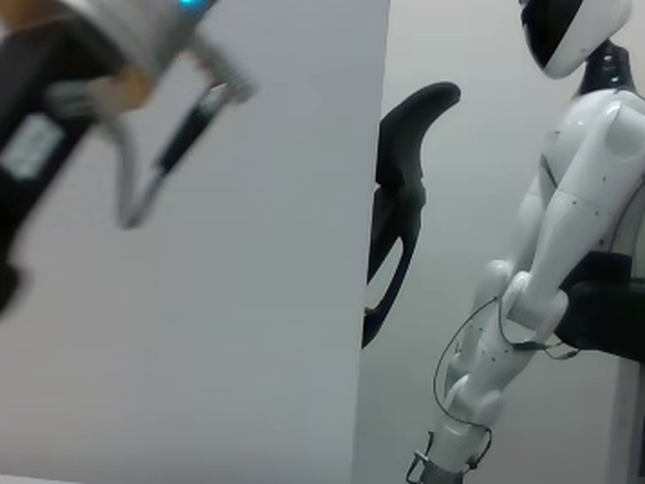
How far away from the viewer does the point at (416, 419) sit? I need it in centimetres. 256 cm.
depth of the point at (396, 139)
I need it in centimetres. 201 cm.
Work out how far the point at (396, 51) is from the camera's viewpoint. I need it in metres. 2.52 m.
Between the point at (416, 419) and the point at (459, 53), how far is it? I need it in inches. 33 in.
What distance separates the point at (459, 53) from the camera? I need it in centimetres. 251 cm.
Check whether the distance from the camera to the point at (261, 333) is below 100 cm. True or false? True.
